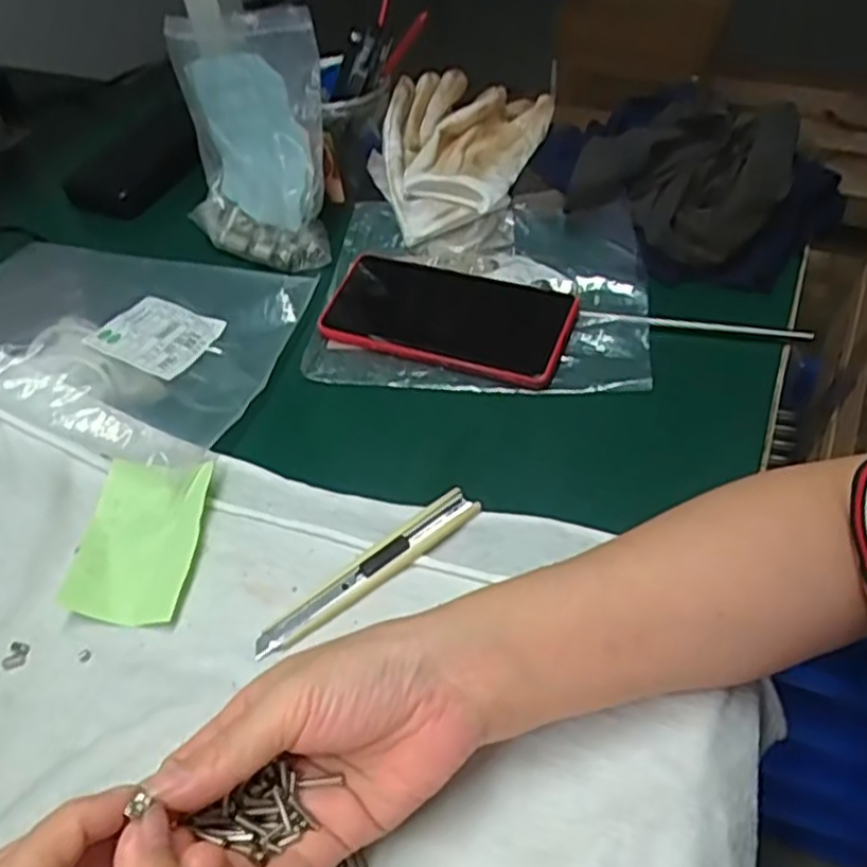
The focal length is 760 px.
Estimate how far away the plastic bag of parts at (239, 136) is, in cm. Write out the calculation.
Endpoints: (267, 8), (284, 272)
True span: about 20.1 cm
Span in the image = sqrt((284 - 267)^2 + (272 - 8)^2) = 265 px
Distance from the camera = focal length * true span / span in the image = 760 * 20.1 / 265 = 57.6 cm
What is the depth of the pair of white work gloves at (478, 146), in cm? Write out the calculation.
Endpoints: (448, 69), (448, 232)
True span: about 12.9 cm
Span in the image = 232 - 69 = 163 px
Distance from the camera = focal length * true span / span in the image = 760 * 12.9 / 163 = 60.1 cm
